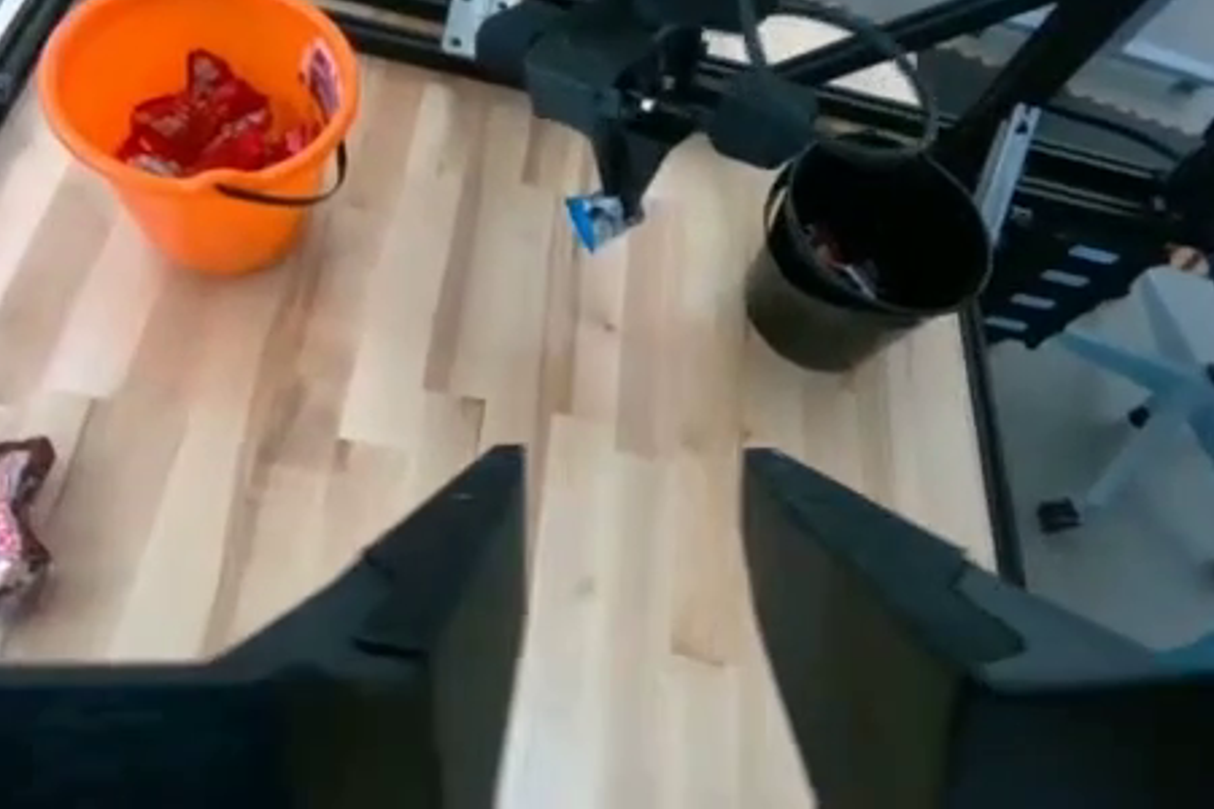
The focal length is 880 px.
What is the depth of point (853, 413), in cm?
62.9
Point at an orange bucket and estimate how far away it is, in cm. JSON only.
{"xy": [222, 217], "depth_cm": 49.1}
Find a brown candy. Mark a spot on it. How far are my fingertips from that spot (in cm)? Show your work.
Where the fingertips would meet: pixel (639, 484), depth ≈ 11.0 cm
Brown candy: pixel (20, 459), depth ≈ 46.8 cm
Forward = object depth − fingertip depth = 46.8 − 11.0 = 35.8 cm
Right of the fingertips ≈ -30.1 cm
Down from the fingertips ≈ 5.0 cm
Total distance = √(forward² + right² + down²) = √(35.8² + (-30.1)² + 5.0²) = 47.0 cm
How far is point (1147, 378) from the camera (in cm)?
166.9
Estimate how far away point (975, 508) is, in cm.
61.3
